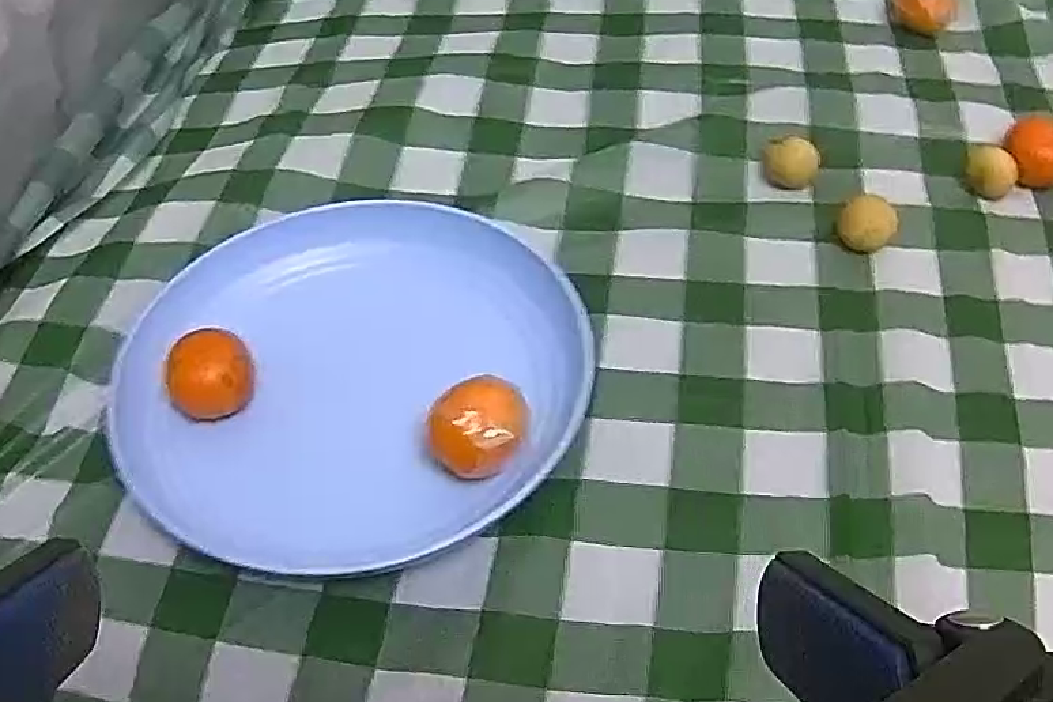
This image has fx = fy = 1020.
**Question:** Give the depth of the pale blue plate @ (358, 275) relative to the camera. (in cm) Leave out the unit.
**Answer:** 46.8

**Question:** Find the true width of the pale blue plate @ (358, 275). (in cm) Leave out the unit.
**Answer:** 19.9

